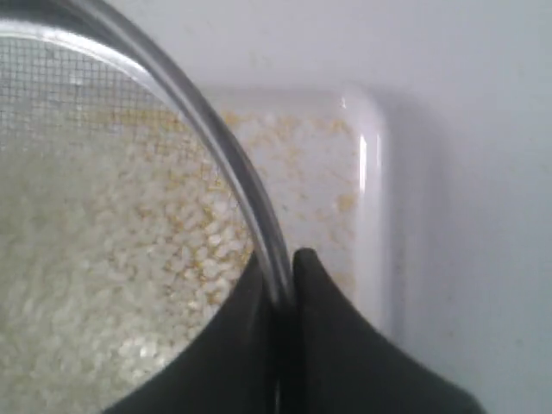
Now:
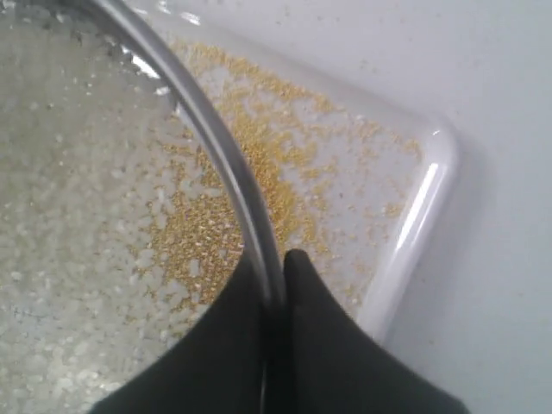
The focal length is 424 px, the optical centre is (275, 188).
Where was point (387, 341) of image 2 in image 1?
hidden
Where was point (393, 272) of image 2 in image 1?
[369, 269]
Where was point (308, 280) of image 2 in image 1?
on the gripper
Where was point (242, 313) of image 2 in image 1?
on the gripper
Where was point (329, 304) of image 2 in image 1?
on the gripper
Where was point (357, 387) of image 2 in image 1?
on the gripper
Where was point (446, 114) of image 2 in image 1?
[362, 77]
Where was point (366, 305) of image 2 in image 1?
hidden
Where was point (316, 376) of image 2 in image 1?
on the gripper
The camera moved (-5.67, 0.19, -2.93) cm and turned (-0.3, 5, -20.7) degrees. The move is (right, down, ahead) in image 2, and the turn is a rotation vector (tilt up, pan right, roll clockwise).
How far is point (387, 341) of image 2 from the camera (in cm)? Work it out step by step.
Match in image 1: hidden, so can't triangulate
Depth ~ 24.4 cm
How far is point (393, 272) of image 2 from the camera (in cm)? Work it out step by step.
Match in image 1: (369, 269)
Lens distortion: small
With the camera's turn undone = (369, 269) rotated by (0.3, -5, 20.7) degrees = (298, 287)
Parallax in x = 298 - 393 = -95 px
Pixels from centre = 298 - 275 = 23 px
Depth = (focal length * move right - pixels from centre * move ahead) / parallax = (424 * (-5.67) - 23 * (-2.93)) / (-95) = (-2404.08 - (-67.39)) / (-95) = -2336.69 / (-95) = 24.6 cm
